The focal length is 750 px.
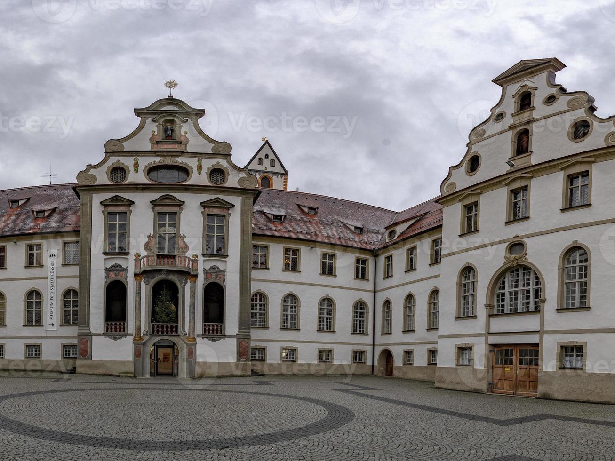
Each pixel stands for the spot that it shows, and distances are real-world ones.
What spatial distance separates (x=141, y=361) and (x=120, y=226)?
701 cm

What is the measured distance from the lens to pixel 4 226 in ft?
144

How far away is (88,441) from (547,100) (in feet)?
70.0

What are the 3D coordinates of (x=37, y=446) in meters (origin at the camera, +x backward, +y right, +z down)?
(-14.18, -5.03, 4.03)

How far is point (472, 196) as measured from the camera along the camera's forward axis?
31.3 meters

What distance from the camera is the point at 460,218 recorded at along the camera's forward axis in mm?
31846

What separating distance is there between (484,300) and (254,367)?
645 inches

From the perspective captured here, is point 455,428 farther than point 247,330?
No

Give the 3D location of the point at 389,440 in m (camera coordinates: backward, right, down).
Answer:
(-15.53, 1.71, 4.38)

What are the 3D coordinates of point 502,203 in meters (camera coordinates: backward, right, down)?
(-29.51, 7.78, -1.06)

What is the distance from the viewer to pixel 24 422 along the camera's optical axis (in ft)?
56.4

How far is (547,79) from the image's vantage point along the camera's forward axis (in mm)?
28712

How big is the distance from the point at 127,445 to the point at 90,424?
305 centimetres

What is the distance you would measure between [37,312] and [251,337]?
1199cm

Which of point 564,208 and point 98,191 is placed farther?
point 98,191

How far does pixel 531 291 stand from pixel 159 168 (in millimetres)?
20626

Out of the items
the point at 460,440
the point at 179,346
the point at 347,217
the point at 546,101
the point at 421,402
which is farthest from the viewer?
the point at 347,217

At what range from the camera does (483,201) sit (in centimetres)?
3066

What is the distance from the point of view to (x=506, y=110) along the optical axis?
3046 cm

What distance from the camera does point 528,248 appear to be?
27.9 m

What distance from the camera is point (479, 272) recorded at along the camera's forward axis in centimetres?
2997

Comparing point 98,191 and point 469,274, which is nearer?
point 469,274

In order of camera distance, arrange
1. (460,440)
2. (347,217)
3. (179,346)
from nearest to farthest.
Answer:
(460,440)
(179,346)
(347,217)
